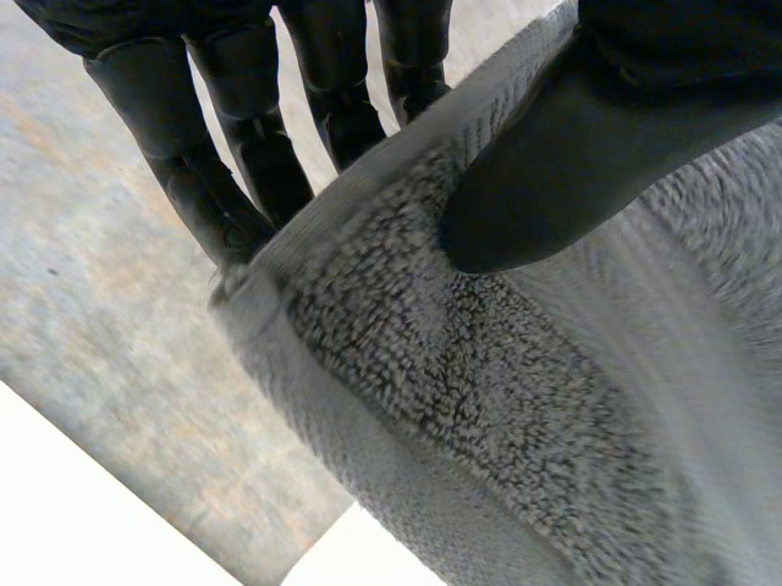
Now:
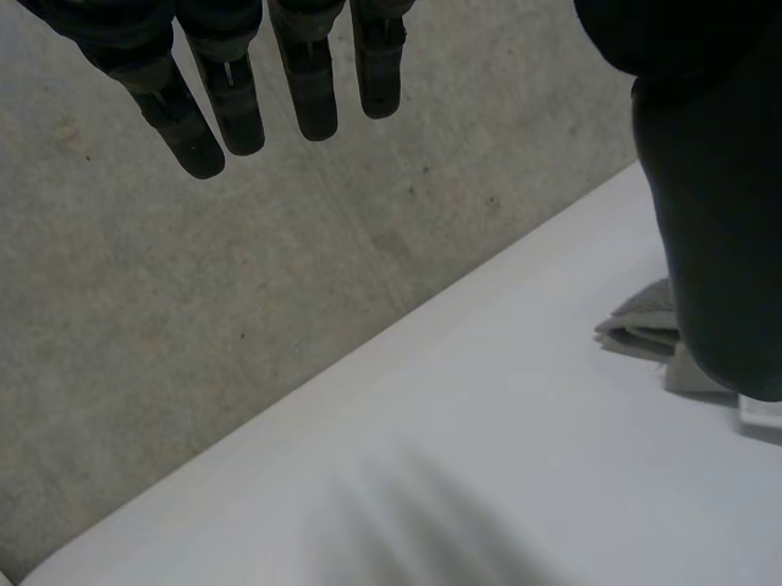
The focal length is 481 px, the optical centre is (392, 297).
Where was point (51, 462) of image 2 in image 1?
[268, 496]
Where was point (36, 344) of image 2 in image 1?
[233, 397]
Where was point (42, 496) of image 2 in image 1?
[267, 527]
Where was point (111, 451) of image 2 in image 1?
[314, 478]
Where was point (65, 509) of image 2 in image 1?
[288, 535]
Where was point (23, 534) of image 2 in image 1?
[261, 560]
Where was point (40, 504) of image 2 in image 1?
[268, 534]
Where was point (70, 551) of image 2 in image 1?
[304, 570]
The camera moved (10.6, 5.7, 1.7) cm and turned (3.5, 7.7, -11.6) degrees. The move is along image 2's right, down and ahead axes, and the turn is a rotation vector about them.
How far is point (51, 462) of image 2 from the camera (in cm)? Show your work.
Same point in image 1: (268, 496)
Lens distortion: small
Corrected for the turn = (268, 496) rotated by (-3.5, -7.7, 11.6) degrees = (148, 504)
Parallax in x = 148 - 51 = 97 px
Pixels from centre = 148 - 392 = -244 px
Depth = (focal length * move right - pixels from centre * move ahead) / parallax = (481 * 10.6 - (-244) * 1.7) / 97 = (5098.6 - (-414.8)) / 97 = 5513.4 / 97 = 56.8 cm
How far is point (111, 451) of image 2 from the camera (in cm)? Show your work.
Same point in image 1: (314, 478)
Lens distortion: small
Corrected for the turn = (314, 478) rotated by (-3.5, -7.7, 11.6) degrees = (203, 492)
Parallax in x = 203 - 111 = 92 px
Pixels from centre = 203 - 392 = -189 px
Depth = (focal length * move right - pixels from centre * move ahead) / parallax = (481 * 10.6 - (-189) * 1.7) / 92 = (5098.6 - (-321.3)) / 92 = 5419.9 / 92 = 58.9 cm
